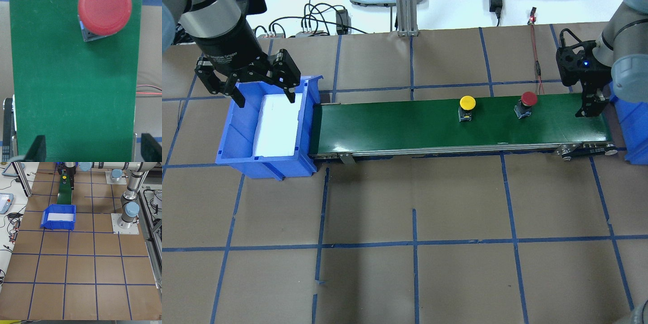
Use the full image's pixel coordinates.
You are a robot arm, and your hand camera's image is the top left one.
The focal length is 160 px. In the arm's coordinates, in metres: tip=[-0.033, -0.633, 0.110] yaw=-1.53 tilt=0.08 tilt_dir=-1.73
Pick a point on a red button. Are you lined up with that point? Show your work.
Red button: at (104, 15)
Where the gripper would land: (87, 122)
Gap right in the picture ~ 0.009 m
Gap up in the picture ~ 0.114 m
Picture right, in the arm's axes = (cos(yaw), sin(yaw)) = (cos(-1.53), sin(-1.53)) = (0.041, -0.999)
Picture up, in the arm's axes = (-sin(yaw), cos(yaw)) = (0.999, 0.041)
Move = gap right * picture right + gap up * picture up = 0.009 * (0.041, -0.999) + 0.114 * (0.999, 0.041) = (0.114, -0.004) m
Goal = tip + move = (-0.033, -0.633) + (0.114, -0.004) = (0.081, -0.637) m
Length of the move = sqrt(0.114**2 + (-0.004)**2) = 0.114 m
Lined up (within 0.02 m)? 0.114 >= 0.02, so no
